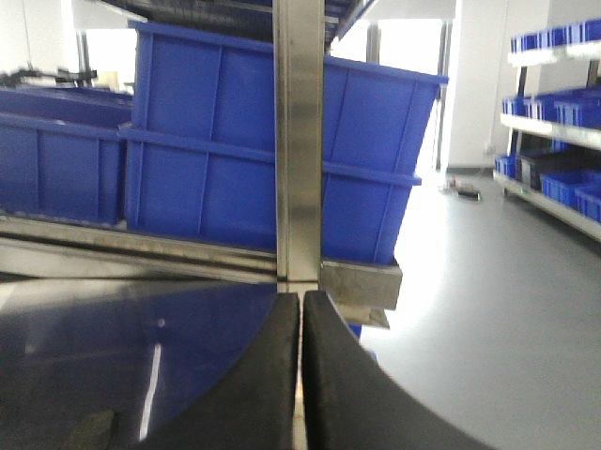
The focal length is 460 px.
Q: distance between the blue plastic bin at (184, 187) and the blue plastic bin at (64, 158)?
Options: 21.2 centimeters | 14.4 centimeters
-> 21.2 centimeters
